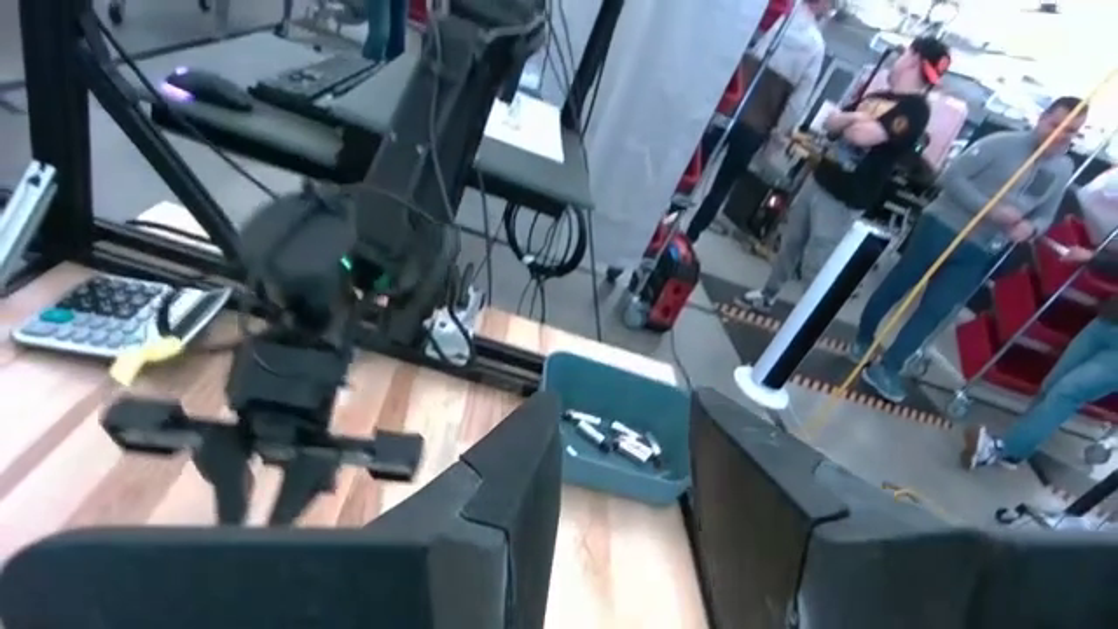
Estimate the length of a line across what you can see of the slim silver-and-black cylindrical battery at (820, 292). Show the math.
True size ≈ 95.0 cm
Endpoints: (754, 398), (866, 221)
Apparent size = √((866 − 754)² + (398 − 221)²) = 209 px
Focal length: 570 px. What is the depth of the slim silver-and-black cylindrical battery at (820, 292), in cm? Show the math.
Depth = focal length × true size / apparent size = 570 × 95.0 / 209 = 259.1 cm
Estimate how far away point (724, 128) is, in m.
2.359
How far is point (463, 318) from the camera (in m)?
0.755
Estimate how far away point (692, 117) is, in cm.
215.6
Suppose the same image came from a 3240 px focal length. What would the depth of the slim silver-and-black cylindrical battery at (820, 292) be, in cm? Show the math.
Depth = focal length × true size / apparent size = 3240 × 95.0 / 209 = 1472.7 cm
